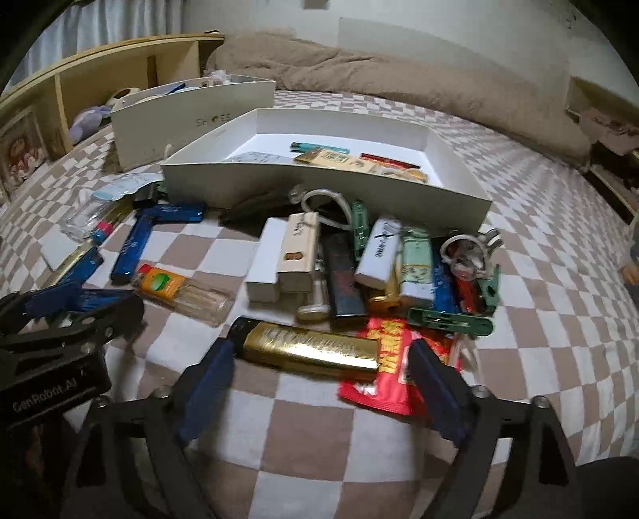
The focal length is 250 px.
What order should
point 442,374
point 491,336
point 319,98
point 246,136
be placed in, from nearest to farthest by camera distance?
point 442,374 → point 491,336 → point 246,136 → point 319,98

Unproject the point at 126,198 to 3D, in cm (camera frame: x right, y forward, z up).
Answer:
(-21.3, 19.5, 8.2)

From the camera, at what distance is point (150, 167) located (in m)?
0.291

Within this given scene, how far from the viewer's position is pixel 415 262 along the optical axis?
159mm

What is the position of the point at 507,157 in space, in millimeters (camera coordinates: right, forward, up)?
(519, 488, 329)

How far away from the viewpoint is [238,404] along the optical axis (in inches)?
4.03

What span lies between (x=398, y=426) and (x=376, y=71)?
109.9cm

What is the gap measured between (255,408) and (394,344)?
3.21 inches

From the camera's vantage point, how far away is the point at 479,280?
161 mm

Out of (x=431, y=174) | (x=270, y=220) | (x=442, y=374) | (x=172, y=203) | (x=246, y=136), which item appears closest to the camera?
(x=442, y=374)

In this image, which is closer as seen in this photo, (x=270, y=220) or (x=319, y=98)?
(x=270, y=220)

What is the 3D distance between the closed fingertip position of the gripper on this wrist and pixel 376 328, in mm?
33

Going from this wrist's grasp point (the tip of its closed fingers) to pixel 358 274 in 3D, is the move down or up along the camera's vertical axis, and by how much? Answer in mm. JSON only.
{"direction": "up", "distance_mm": 37}

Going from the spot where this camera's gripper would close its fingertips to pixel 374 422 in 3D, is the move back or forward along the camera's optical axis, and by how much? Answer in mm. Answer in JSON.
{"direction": "back", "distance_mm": 28}

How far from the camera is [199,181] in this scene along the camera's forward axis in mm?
194

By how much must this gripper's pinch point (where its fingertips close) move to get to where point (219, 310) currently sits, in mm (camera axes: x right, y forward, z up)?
(-63, 9, 15)

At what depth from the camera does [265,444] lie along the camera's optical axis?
9.2 centimetres

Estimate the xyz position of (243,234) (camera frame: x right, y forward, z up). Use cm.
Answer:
(-6.5, 19.2, 3.2)

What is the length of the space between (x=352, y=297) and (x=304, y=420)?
0.243 ft

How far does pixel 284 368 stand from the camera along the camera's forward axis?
0.385 ft

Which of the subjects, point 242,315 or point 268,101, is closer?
point 242,315

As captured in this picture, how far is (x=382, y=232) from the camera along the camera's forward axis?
17.4 centimetres

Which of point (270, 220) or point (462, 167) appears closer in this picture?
point (270, 220)

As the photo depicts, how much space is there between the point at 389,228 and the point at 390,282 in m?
0.048

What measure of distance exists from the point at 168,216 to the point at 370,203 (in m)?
0.185

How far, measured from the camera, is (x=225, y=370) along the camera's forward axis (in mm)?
94

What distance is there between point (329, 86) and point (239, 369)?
1024 millimetres
